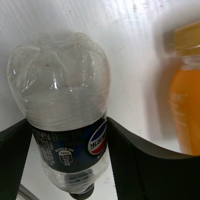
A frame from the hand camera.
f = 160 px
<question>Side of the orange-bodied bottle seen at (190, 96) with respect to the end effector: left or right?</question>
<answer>Pretty sure it's right.</answer>
